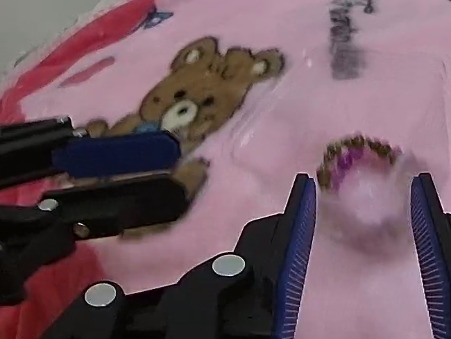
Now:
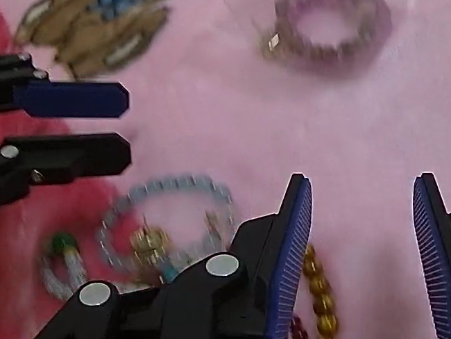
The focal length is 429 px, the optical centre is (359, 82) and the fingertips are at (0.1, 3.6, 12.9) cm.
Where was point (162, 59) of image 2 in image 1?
[206, 226]
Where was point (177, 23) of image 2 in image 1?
[218, 181]
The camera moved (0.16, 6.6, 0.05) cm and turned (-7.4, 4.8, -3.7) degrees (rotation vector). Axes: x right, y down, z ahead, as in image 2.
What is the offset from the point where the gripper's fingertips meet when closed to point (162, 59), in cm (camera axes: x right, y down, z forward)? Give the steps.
Match in image 1: (206, 226)
Lens distortion: too large to triangulate
Depth by eye ~ 24.8 cm
Right of the camera ~ -12.4 cm
Down from the camera ~ -1.4 cm
From the fingertips = (right, down, depth) - fingertips = (-12.4, -1.4, 24.8) - (0.1, 3.6, 12.9) = (-12.5, -5.0, 11.9) cm
Would the fingertips close on that exact spot? no
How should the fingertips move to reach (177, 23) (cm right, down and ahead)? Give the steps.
Match in image 1: (218, 181)
Lens distortion: too large to triangulate
Depth by eye ~ 27.4 cm
Right of the camera ~ -12.5 cm
Down from the camera ~ -4.1 cm
From the fingertips = (right, down, depth) - fingertips = (-12.5, -4.1, 27.4) - (0.1, 3.6, 12.9) = (-12.6, -7.7, 14.5) cm
Would the fingertips close on that exact spot? no
